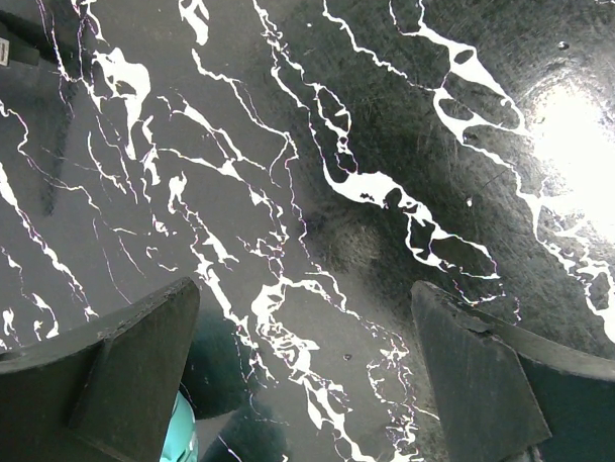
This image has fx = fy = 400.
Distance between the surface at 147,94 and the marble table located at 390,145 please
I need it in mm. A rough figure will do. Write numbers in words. One hundred twenty-nine millimetres.
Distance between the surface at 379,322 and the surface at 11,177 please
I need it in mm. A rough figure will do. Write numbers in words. Two hundred forty-nine millimetres.
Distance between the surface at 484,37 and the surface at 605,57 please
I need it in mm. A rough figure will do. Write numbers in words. Forty-one millimetres.
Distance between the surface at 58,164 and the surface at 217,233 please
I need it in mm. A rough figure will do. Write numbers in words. One hundred fifteen millimetres.
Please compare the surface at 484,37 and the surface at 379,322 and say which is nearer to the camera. The surface at 484,37.
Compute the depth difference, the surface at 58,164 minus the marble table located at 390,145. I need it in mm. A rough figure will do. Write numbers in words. Sixty-nine millimetres.
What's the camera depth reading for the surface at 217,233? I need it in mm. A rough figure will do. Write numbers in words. Two hundred nine millimetres.
